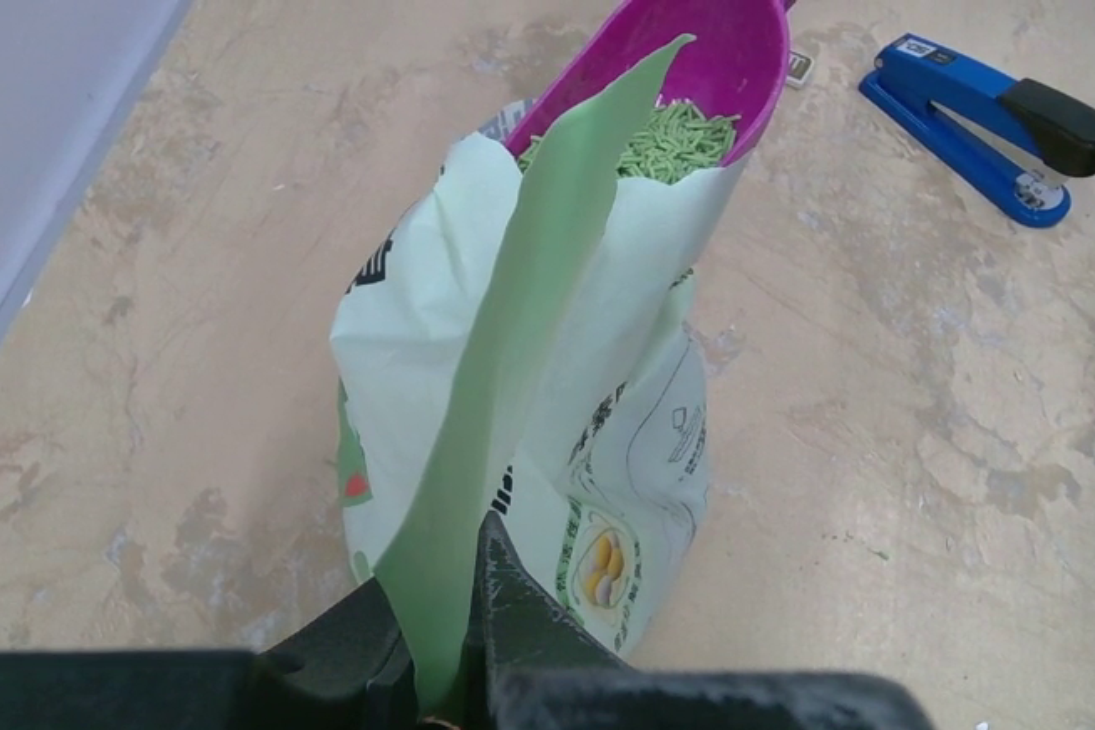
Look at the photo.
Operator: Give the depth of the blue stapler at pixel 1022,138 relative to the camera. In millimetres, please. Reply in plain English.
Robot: The z-distance from the camera to the blue stapler at pixel 1022,138 is 414 millimetres.
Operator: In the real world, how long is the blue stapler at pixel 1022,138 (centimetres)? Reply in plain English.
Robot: At its longest, the blue stapler at pixel 1022,138 measures roughly 14.1 centimetres.
